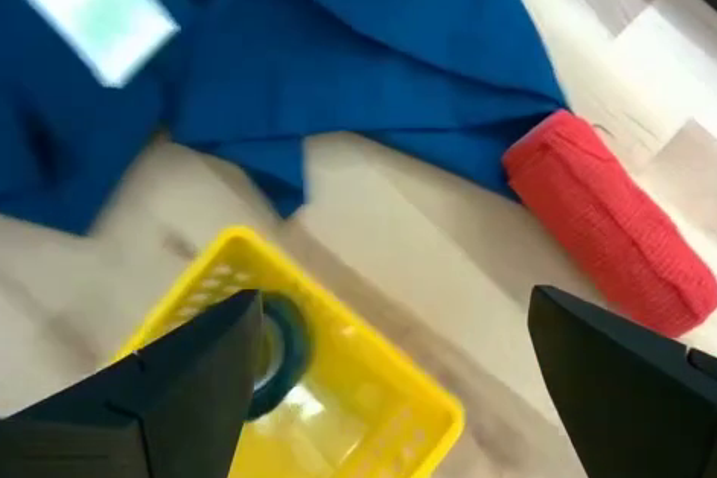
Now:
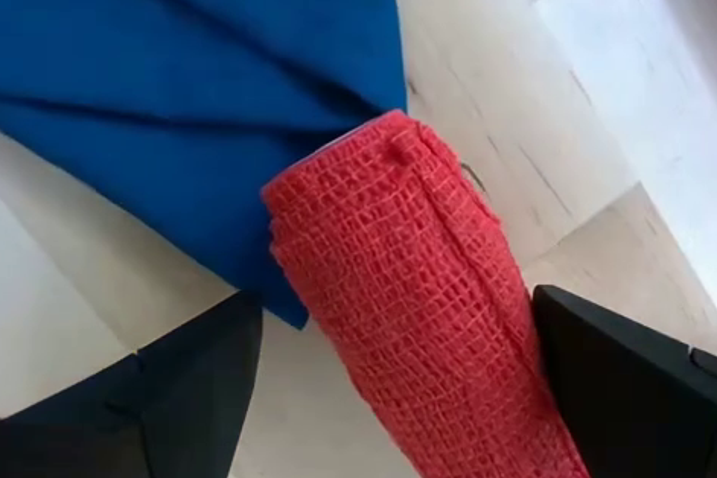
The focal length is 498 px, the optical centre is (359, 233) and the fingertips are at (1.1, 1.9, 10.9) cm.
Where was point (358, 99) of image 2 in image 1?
[544, 97]
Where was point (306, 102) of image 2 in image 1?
[519, 105]
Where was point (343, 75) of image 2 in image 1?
[535, 89]
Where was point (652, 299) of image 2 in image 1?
out of view
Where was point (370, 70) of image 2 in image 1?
[545, 85]
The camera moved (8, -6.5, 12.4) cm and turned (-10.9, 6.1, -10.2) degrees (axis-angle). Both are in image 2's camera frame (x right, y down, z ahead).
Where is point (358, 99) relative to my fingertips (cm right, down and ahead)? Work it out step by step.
Match in image 1: (544, 97)
Lens distortion: small
Corrected for the turn = (544, 97) rotated by (10.9, -6.1, 10.2) degrees = (526, 29)
Parallax in x = 526 - 358 = 168 px
Pixels from centre = 526 - 359 = 167 px
Depth = (focal length * move right - pixels from centre * move ahead) / parallax = (498 * 8 - 167 * 12.4) / 168 = (3984 - 2070.8) / 168 = 1913.2 / 168 = 11.4 cm
Right of the camera = (x - centre x) * depth / focal length = (358 - 359) * 11.4 / 498 = 0.0 cm
Down from the camera = (y - centre y) * depth / focal length = (99 - 233) * 11.4 / 498 = -3.1 cm
Offset = (right, down, depth) - fingertips = (0.0, -3.1, 11.4) - (1.1, 1.9, 10.9) = (-1.1, -5.0, 0.5) cm
Between the fingers? no
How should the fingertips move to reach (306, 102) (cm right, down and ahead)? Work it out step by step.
Match in image 1: (519, 105)
Lens distortion: small
Corrected for the turn = (519, 105) rotated by (10.9, -6.1, 10.2) degrees = (500, 32)
Parallax in x = 500 - 306 = 194 px
Pixels from centre = 500 - 359 = 141 px
Depth = (focal length * move right - pixels from centre * move ahead) / parallax = (498 * 8 - 141 * 12.4) / 194 = (3984 - 1748.4) / 194 = 2235.6 / 194 = 11.5 cm
Right of the camera = (x - centre x) * depth / focal length = (306 - 359) * 11.5 / 498 = -1.2 cm
Down from the camera = (y - centre y) * depth / focal length = (102 - 233) * 11.5 / 498 = -3.0 cm
Offset = (right, down, depth) - fingertips = (-1.2, -3.0, 11.5) - (1.1, 1.9, 10.9) = (-2.3, -4.9, 0.6) cm
Between the fingers? no
